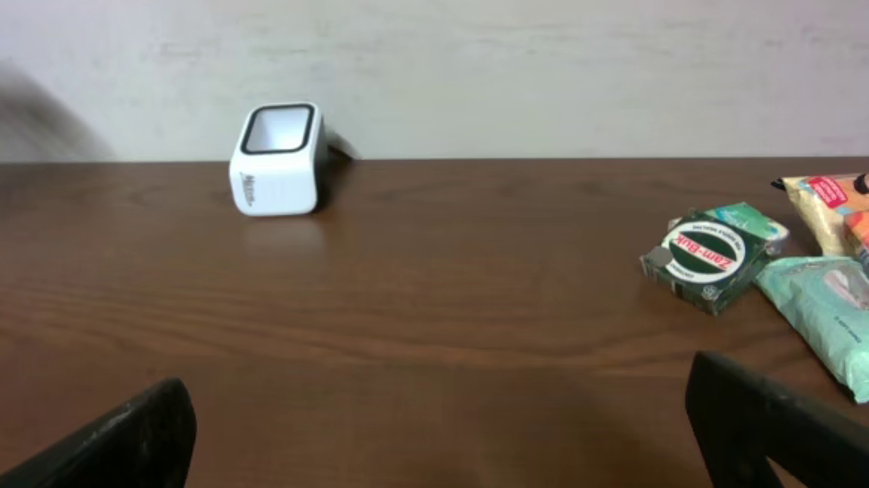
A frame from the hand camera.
Query: How far forward, along the gripper's axis, is the teal packet @ (850, 323) from the tips of the jaws, in millimeters? No need to be exact. Tell me briefly.
Result: 170 millimetres or so.
Query: For alignment with the teal packet @ (850, 323), what lateral step should the arm take, in millimeters? No need to be exact. Tell me briefly.
Result: Roughly 254 millimetres right.
